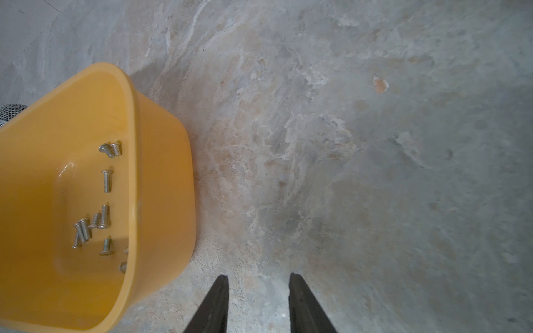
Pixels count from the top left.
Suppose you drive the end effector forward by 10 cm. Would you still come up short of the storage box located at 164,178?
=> no
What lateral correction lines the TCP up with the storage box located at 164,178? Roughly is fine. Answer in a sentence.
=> The sideways correction needed to align the end effector with the storage box located at 164,178 is 0.06 m left.
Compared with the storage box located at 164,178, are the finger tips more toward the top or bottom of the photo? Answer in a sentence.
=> The finger tips are closer to the bottom edge than the storage box located at 164,178.
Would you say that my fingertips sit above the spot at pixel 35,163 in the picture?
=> No.
